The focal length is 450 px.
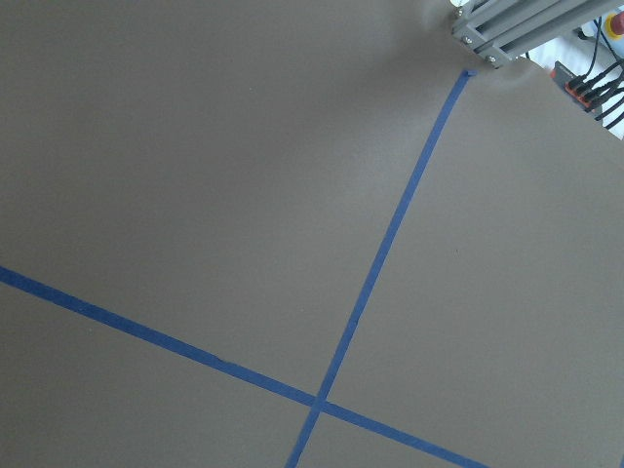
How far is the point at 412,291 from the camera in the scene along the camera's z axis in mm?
434

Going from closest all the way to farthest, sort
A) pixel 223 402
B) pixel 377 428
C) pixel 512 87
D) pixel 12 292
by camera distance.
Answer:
pixel 12 292 < pixel 223 402 < pixel 377 428 < pixel 512 87

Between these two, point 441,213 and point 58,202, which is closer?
point 58,202

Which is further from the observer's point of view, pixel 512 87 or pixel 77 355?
pixel 512 87

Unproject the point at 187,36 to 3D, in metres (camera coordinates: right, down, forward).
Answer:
(-0.101, -0.162, 0.366)

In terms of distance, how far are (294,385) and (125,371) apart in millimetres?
139

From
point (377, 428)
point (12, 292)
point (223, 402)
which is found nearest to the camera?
point (12, 292)

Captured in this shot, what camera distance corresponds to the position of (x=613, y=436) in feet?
1.71

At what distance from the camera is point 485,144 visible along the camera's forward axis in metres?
0.46

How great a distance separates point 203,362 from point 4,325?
14.5 centimetres

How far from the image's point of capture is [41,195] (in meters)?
0.33

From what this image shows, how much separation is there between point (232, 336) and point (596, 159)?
0.45 meters

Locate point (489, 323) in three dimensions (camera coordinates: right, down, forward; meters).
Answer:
(0.181, 0.089, 0.464)

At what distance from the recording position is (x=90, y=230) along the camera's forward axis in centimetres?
34.2

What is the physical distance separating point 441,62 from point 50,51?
0.34 metres

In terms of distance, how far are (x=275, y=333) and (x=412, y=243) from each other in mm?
156

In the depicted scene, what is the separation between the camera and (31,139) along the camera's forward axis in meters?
0.33

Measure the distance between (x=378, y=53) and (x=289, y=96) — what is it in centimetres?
9.9

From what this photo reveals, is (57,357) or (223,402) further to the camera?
(223,402)

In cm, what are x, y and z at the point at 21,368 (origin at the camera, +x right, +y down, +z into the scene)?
(-21.0, 9.5, 32.7)

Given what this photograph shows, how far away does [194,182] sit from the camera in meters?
0.37

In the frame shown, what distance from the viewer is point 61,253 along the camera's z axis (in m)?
0.34

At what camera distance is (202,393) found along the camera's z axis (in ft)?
1.21
